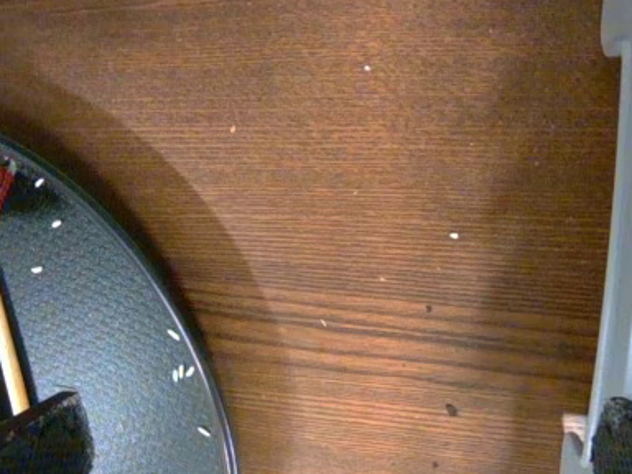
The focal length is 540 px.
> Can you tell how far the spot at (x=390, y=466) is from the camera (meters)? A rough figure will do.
0.25 m.
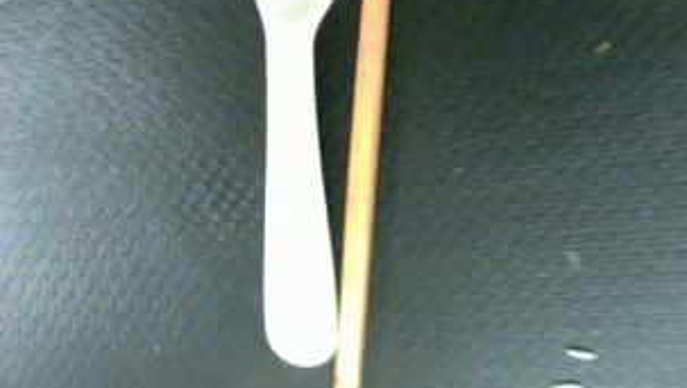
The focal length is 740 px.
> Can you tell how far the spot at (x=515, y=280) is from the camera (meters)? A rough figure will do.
0.21 m.
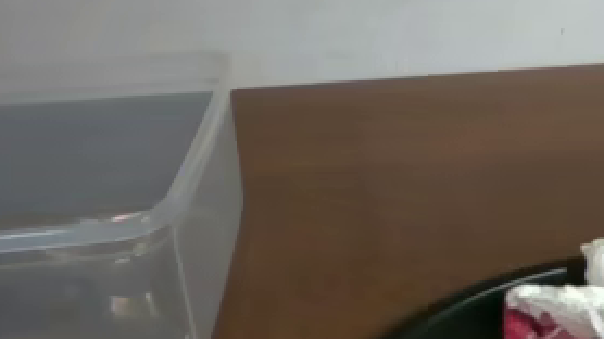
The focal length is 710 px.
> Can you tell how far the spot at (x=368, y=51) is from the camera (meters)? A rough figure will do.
0.62 m.
